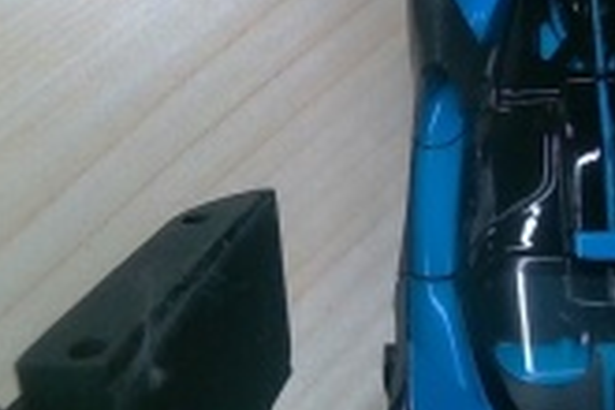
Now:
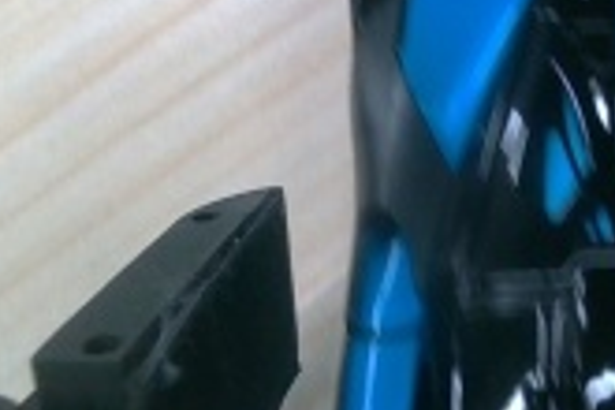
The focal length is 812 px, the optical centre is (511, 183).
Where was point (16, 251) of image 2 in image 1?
[118, 245]
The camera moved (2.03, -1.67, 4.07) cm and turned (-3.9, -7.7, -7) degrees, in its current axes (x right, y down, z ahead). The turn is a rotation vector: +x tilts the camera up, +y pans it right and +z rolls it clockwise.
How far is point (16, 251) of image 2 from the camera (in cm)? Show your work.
Match in image 1: (118, 245)
Lens distortion: small
Without the rotation = (118, 245) rotated by (3.9, 7.7, 7) degrees = (244, 149)
Disparity in x = 244 − 16 = 228 px
Pixels from centre = 244 − 511 = -267 px
Depth = (focal length × move right − pixels from centre × move ahead) / disparity = (812 × 2.03 − (-267) × 4.07) / 228 = (1648.36 − (-1086.69)) / 228 = 2735.05 / 228 = 12.0 cm
